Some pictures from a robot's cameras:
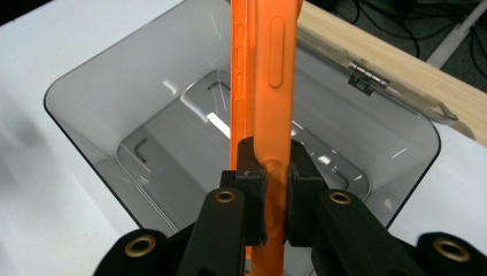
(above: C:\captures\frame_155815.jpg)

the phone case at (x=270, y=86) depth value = 7.3 cm
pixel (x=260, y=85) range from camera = 7.3 cm
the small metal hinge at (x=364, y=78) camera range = 17.8 cm
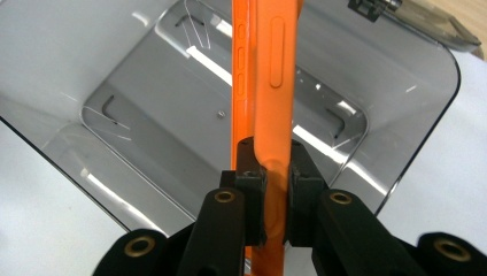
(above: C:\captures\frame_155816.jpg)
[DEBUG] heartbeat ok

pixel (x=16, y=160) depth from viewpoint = 22.7 cm
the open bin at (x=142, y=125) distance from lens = 22.7 cm
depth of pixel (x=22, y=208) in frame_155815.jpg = 24.3 cm
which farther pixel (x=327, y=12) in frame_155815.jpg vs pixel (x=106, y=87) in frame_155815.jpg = pixel (x=327, y=12) in frame_155815.jpg
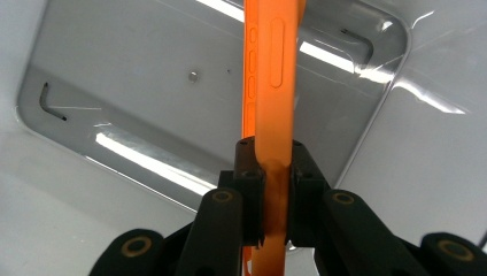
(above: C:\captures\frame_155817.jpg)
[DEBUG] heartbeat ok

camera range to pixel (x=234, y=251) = 5.0 cm
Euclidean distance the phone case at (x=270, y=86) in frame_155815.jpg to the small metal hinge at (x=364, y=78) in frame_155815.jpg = 13.4 cm
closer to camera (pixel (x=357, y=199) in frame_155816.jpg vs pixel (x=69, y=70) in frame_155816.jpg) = pixel (x=357, y=199) in frame_155816.jpg
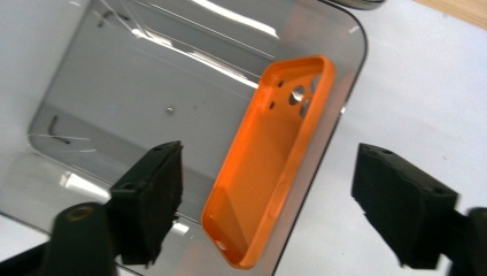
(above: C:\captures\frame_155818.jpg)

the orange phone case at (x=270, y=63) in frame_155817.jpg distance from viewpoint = 7.0 cm
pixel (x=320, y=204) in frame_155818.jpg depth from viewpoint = 22.5 cm
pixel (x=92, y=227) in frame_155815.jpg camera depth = 23.2 cm
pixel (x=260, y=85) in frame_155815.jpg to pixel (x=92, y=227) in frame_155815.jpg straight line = 23.8 cm
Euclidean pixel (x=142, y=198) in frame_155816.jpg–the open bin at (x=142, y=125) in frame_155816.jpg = 6.4 cm
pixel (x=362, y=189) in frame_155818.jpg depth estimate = 9.3 cm
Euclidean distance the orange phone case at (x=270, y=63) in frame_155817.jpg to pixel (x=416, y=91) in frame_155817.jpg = 12.5 cm
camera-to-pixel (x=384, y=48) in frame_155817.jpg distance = 14.7 cm
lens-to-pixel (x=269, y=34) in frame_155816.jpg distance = 6.9 cm
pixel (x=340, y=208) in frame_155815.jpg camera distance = 6.4 cm
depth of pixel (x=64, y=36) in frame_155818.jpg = 23.1 cm
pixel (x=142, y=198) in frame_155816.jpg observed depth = 21.5 cm
